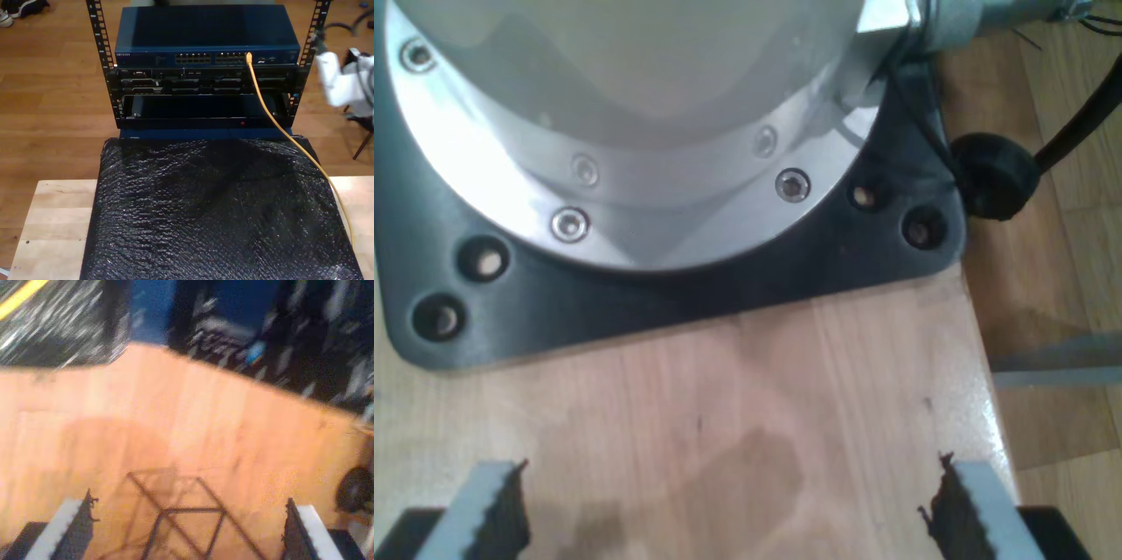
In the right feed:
[request] Which of pixel column 489, row 175 and pixel column 824, row 68 is at the front, depth-wise?
[reply] pixel column 824, row 68
[request] From where the camera sits, does the black mounting plate @ column 668, row 293 lie nearer than pixel column 688, row 18? Answer yes or no.
[reply] no
[request] Does the gap between the lens and pixel column 633, row 158 exceed 7 cm? Answer yes or no.
[reply] yes
[request] What's the as-the-crow-flies distance from the black mounting plate @ column 668, row 293 to pixel column 633, row 158? (Unit: cm) Leave out the unit.
[reply] 6.6
